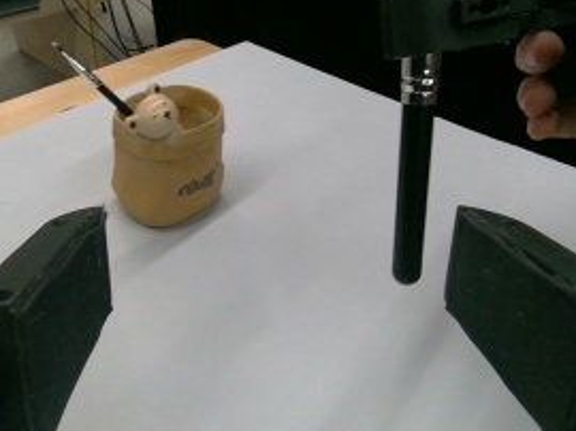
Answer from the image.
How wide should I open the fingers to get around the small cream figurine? 3.0cm.
